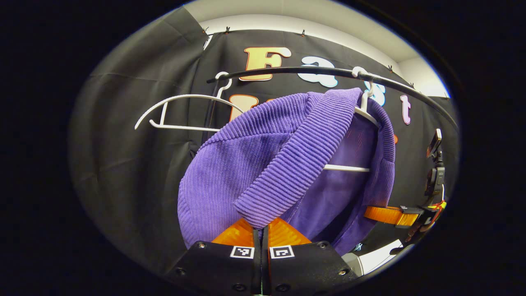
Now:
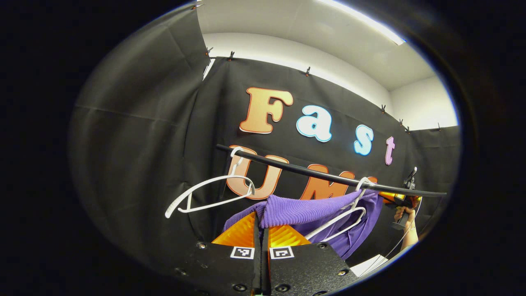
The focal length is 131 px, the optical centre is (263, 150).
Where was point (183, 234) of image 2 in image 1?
hidden
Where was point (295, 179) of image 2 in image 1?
hidden
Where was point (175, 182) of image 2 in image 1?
[179, 141]
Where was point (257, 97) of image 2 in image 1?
[255, 54]
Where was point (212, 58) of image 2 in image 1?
[210, 35]
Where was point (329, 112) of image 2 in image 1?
[331, 61]
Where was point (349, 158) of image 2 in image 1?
hidden
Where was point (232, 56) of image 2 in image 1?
[228, 30]
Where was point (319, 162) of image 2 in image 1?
hidden
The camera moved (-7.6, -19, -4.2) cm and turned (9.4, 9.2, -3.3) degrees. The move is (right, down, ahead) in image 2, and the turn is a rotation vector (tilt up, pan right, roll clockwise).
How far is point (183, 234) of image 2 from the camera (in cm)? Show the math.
Same point in image 1: hidden, so can't triangulate
Depth by eye ≈ 58.2 cm
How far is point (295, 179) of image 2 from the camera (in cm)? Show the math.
Same point in image 1: hidden, so can't triangulate
Depth by eye ≈ 67.0 cm
